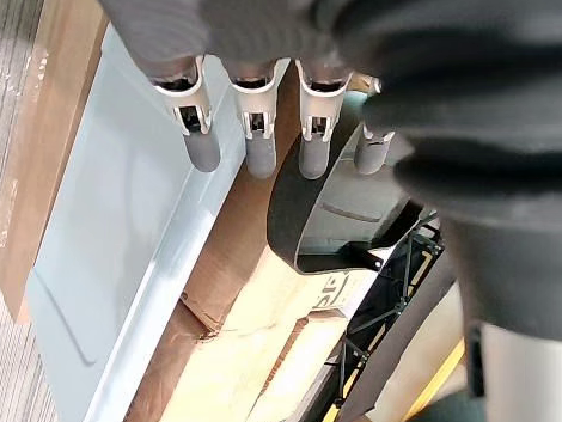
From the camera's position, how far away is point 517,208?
0.154ft

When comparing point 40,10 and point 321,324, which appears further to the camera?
point 40,10

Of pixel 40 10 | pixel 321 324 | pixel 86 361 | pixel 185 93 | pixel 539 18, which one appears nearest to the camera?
pixel 539 18

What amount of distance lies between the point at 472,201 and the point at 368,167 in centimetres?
10.8

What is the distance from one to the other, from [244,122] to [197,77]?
0.045 meters

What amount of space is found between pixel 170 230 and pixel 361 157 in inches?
6.28

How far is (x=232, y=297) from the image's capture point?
30.6 cm

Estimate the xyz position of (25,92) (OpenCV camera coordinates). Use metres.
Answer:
(-0.382, -0.176, 0.568)

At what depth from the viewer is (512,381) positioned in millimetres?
55

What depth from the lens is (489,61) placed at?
0.046 m

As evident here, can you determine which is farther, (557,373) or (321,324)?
(321,324)

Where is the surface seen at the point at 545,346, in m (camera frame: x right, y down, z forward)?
(0.039, 0.020, 0.050)

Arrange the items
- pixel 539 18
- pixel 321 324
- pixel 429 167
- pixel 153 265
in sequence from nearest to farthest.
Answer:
1. pixel 539 18
2. pixel 429 167
3. pixel 153 265
4. pixel 321 324

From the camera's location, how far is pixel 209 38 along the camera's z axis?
75 millimetres

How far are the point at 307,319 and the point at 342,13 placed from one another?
1.434ft

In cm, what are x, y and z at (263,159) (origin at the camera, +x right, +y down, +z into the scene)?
(-0.8, -2.5, 17.6)

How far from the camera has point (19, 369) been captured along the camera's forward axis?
829 millimetres

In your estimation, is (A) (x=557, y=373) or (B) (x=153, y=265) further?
(B) (x=153, y=265)

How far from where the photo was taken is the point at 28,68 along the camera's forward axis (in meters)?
0.564

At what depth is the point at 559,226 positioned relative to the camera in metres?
0.045

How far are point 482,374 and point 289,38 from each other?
7.1cm

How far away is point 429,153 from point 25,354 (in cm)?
102.5

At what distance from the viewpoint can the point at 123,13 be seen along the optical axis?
71 mm
